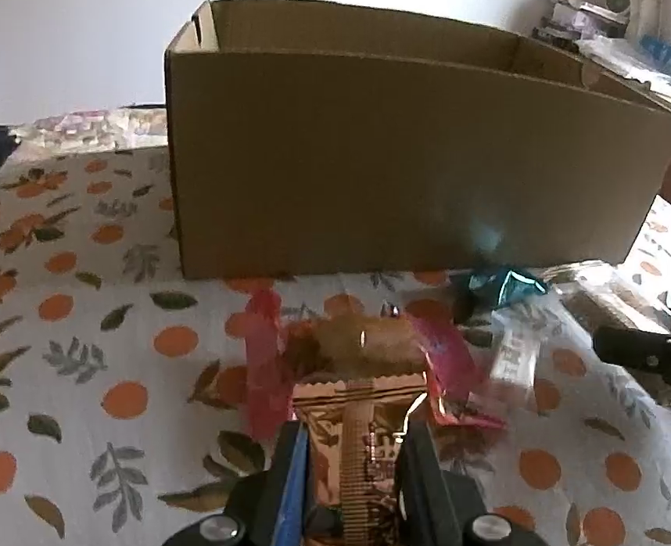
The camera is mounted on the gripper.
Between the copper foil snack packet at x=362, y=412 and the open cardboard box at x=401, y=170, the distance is 14 cm.
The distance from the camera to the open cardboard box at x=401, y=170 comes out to 23 cm.
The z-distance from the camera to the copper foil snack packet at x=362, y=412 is 12 cm.
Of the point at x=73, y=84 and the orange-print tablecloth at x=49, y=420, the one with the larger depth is the point at x=73, y=84.
